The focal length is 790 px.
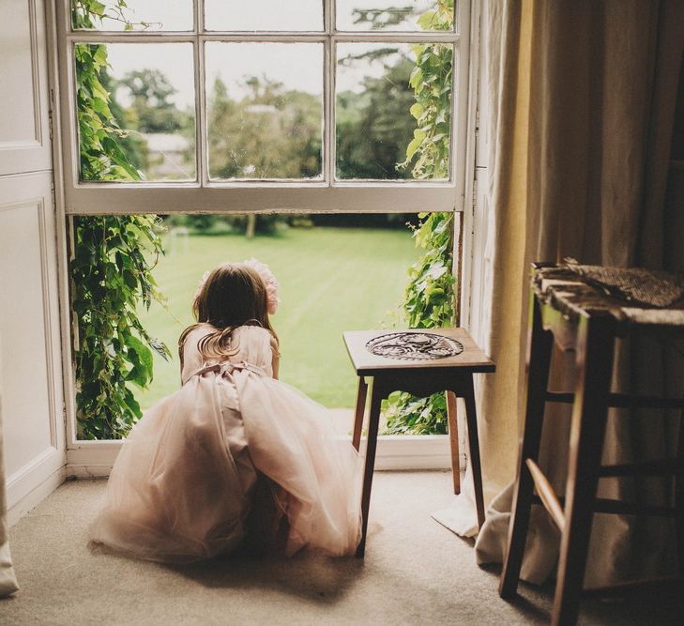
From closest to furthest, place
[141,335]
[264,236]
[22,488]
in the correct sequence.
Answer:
[22,488]
[141,335]
[264,236]

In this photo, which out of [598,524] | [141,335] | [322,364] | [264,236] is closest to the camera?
[598,524]

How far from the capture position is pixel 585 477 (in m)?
1.57

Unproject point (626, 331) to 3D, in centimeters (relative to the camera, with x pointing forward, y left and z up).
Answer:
(147, -53, -3)

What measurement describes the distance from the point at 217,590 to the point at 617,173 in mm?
1491

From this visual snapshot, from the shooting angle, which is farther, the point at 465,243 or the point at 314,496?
the point at 465,243

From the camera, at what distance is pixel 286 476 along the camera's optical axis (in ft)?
7.21

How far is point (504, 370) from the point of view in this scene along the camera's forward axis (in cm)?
228

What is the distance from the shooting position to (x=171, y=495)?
2.21 m

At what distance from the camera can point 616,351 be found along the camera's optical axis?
2.04 meters

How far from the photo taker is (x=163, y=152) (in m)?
2.70

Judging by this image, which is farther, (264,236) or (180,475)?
(264,236)

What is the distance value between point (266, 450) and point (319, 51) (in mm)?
1339

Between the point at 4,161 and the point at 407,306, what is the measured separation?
1471 millimetres

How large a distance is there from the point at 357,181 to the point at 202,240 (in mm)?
4259

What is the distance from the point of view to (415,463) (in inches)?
114

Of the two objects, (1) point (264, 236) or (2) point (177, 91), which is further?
(1) point (264, 236)

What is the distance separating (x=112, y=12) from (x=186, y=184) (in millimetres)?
602

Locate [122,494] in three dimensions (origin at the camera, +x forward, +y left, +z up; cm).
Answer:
(235, 65, -54)

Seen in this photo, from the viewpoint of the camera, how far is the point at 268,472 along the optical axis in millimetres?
2205

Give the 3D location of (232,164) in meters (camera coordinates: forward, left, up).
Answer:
(2.70, 0.37, 0.51)

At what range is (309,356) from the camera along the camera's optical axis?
5.34m

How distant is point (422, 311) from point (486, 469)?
76 cm
